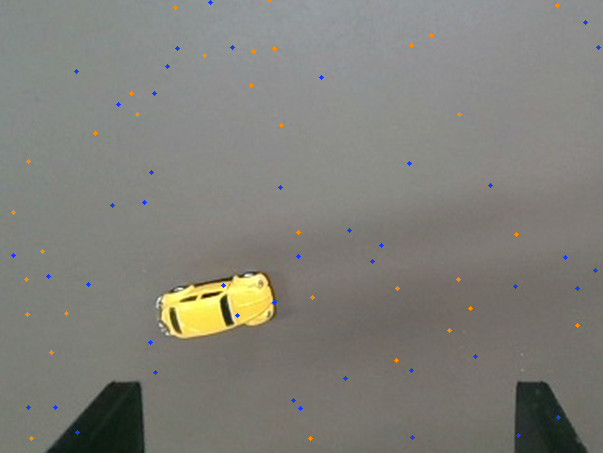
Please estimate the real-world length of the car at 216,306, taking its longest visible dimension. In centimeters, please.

It comes to about 11.0 centimeters.

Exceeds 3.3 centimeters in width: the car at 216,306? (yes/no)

Yes.

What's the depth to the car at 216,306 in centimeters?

It's 57.9 centimeters away.

